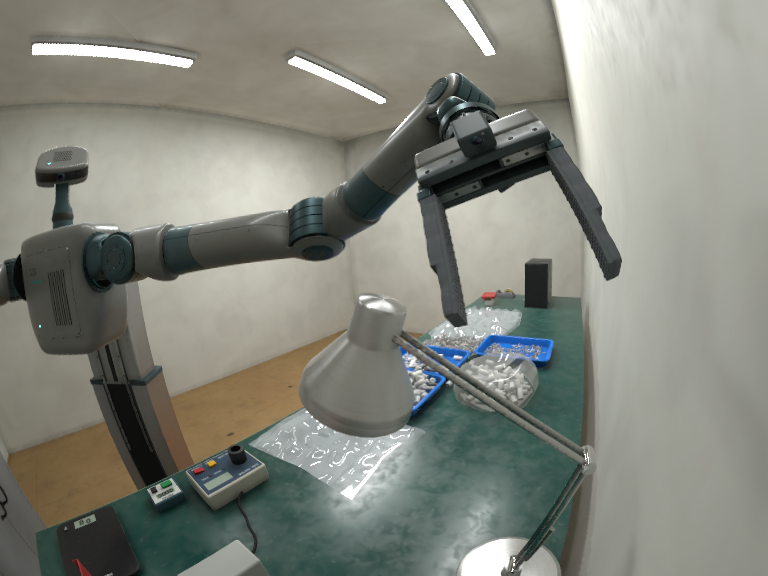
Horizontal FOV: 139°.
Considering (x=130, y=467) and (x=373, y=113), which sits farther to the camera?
(x=373, y=113)

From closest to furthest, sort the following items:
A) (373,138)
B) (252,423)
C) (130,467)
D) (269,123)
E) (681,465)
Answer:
(681,465)
(130,467)
(252,423)
(269,123)
(373,138)

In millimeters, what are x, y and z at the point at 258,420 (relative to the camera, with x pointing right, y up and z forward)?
(-942, -994, 2106)

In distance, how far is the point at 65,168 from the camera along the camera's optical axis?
419 mm

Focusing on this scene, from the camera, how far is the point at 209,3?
1.046 meters

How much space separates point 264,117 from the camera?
2.938 m

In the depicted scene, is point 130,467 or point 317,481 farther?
point 130,467

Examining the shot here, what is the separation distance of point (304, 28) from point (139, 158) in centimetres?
177.1

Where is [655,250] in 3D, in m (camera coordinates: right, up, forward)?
(0.367, 0.051, 0.315)

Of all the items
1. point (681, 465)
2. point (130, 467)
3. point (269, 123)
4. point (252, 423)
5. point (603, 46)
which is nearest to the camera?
point (681, 465)

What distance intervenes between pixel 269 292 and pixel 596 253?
3469 millimetres

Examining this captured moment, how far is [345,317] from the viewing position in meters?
4.448

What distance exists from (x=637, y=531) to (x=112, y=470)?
97.53 inches

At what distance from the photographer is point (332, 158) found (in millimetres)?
4058

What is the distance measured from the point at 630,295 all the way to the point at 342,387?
1.830 feet

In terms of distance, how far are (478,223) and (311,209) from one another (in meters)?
3.146

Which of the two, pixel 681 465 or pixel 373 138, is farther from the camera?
pixel 373 138

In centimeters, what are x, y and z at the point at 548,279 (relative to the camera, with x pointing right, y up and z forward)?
(108.7, 5.6, 189.8)

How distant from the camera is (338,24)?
60.02 inches

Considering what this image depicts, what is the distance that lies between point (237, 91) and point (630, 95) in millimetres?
2921

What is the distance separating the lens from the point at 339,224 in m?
0.497

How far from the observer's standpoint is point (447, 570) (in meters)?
0.356

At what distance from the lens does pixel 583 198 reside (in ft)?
0.627
